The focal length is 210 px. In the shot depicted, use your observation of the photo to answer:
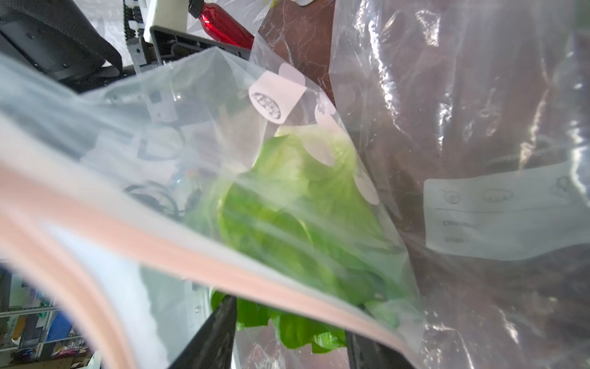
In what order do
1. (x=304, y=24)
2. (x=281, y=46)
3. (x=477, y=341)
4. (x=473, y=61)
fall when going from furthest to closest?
(x=281, y=46)
(x=304, y=24)
(x=473, y=61)
(x=477, y=341)

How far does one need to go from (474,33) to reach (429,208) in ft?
0.435

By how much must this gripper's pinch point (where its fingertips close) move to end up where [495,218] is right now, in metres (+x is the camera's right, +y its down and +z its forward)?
(0.131, -0.032, 0.036)

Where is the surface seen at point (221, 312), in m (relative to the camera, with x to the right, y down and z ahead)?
(-0.026, 0.046, 0.080)

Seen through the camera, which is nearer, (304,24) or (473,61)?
(473,61)

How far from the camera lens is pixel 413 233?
162mm

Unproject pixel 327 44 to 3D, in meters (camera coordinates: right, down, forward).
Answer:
(0.053, -0.179, 0.282)

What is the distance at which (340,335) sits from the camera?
0.340 feet

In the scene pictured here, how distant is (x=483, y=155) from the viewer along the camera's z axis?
0.142 m

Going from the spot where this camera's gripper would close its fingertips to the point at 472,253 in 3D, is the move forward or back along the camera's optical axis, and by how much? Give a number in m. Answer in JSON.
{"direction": "forward", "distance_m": 0.041}

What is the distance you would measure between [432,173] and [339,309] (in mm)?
131

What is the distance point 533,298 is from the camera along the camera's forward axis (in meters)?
0.115

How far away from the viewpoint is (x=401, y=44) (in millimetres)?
205

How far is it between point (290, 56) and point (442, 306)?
0.355 meters

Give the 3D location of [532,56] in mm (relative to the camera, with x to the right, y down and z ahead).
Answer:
(161, -80, 136)

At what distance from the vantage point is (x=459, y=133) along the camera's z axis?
0.154 m

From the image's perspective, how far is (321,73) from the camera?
0.278 meters

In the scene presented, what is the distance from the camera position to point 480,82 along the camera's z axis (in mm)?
152

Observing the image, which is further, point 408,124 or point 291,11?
point 291,11

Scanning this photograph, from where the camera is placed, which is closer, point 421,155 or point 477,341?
point 477,341

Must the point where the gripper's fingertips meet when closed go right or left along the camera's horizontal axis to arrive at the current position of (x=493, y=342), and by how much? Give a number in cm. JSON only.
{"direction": "right", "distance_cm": 12.1}

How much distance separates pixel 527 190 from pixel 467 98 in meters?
0.072

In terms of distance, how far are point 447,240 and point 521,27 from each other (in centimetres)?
14.6

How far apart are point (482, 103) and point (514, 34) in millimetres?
47

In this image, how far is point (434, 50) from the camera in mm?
181

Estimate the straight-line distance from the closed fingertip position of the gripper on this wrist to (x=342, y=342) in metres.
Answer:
0.040

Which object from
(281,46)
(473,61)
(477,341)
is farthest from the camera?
(281,46)
